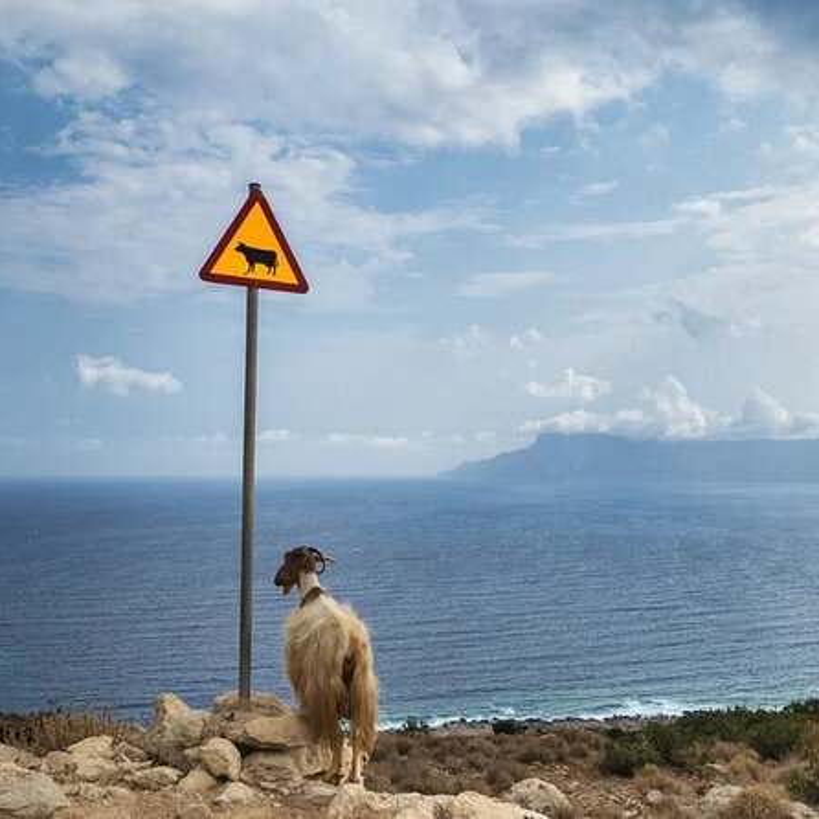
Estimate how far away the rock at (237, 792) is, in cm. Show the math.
Endpoints: (213, 799), (256, 794)
Actual size ≈ 34.5 cm
Size in pixels = √((256 - 213)² + (799 - 794)²) = 43 px
Focal length ≈ 830 px
Distance from the camera = focal length · actual size / size in pixels = 830 · 34.5 / 43 = 665.9 cm
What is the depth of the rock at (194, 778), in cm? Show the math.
Endpoints: (176, 785), (215, 785)
Actual size ≈ 32.9 cm
Size in pixels = 215 - 176 = 39 px
Distance from the camera = focal length · actual size / size in pixels = 830 · 32.9 / 39 = 700.2 cm
